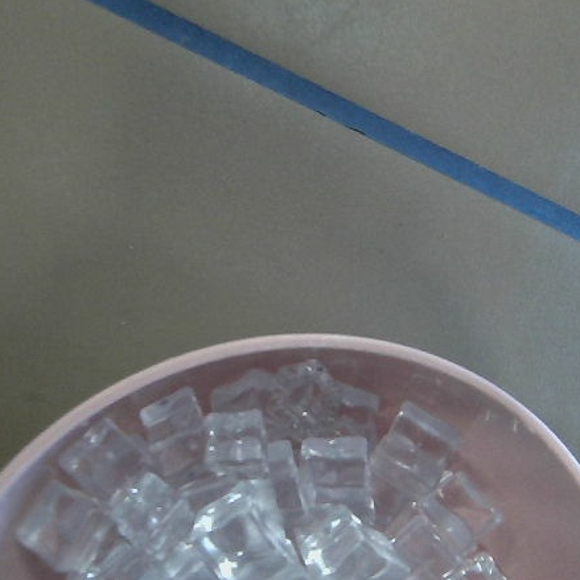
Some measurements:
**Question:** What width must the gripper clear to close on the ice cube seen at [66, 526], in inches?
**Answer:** Best guess: 1.0 inches.

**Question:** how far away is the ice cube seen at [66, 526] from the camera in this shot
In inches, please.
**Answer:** 7.8 inches or so.

